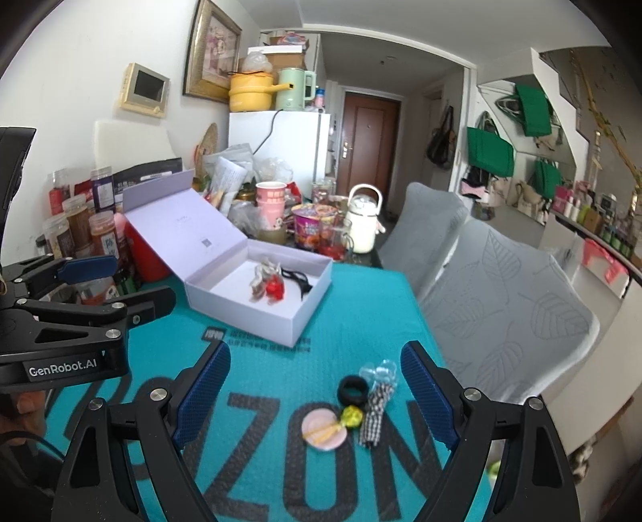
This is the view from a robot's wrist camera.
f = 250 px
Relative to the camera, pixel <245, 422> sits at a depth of 25.9 cm.
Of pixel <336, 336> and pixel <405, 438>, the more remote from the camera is pixel <336, 336>.
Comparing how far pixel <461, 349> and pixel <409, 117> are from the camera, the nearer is pixel <461, 349>.
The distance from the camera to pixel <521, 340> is 32.8 cm.
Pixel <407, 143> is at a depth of 309.9 cm.
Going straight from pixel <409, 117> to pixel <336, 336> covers 378.4 cm.
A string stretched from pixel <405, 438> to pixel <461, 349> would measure 29.4 cm.
